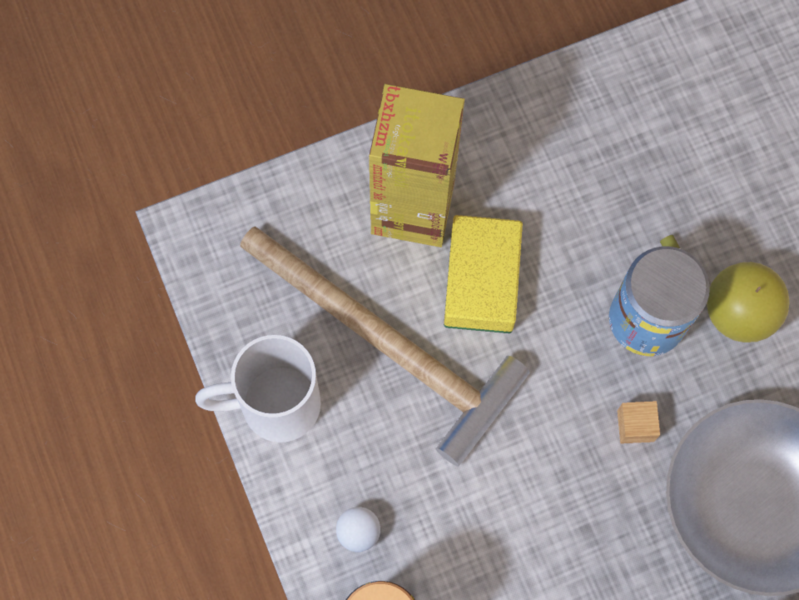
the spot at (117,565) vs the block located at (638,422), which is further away The spot at (117,565).
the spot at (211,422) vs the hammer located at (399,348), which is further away The spot at (211,422).
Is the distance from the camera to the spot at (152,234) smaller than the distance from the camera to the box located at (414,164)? No.
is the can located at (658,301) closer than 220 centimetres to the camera Yes.
